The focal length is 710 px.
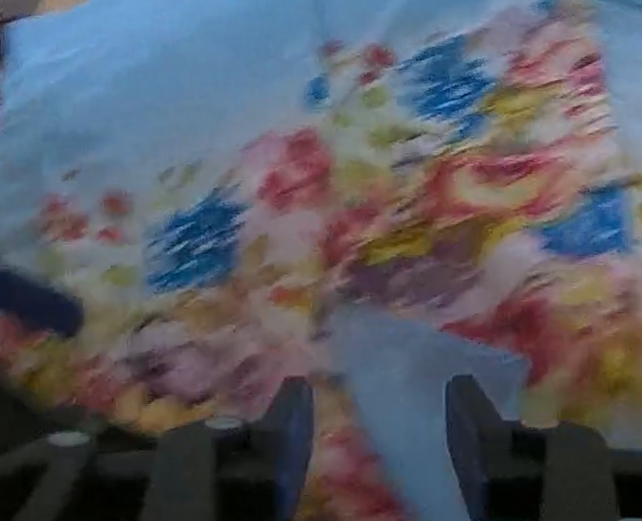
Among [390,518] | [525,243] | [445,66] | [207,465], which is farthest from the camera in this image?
[445,66]

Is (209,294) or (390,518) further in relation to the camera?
(209,294)

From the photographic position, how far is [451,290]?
0.758ft

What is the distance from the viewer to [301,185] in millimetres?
293

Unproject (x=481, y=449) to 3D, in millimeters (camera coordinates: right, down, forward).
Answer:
(24, 28, 101)

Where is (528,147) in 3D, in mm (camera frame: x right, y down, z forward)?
(84, -47, 281)

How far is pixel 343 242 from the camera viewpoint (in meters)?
0.261

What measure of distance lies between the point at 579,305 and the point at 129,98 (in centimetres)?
28.6

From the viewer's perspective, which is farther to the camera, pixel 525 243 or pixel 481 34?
pixel 481 34

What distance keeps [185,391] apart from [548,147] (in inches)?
6.79

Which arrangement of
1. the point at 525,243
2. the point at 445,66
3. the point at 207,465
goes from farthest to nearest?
1. the point at 445,66
2. the point at 525,243
3. the point at 207,465

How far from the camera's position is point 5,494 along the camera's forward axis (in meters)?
0.082

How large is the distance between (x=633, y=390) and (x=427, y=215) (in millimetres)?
106

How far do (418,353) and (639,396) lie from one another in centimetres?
6.8

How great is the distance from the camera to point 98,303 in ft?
0.868

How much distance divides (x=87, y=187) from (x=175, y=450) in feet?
0.864

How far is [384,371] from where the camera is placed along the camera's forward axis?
0.211 m

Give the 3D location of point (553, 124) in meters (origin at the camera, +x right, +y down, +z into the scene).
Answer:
(0.099, -0.059, 0.290)

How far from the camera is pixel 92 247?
0.963 feet

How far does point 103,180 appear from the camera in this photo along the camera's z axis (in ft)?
1.088

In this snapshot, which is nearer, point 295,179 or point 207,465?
point 207,465

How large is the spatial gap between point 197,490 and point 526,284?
16.6 centimetres

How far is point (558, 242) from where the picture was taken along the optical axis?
0.236 m
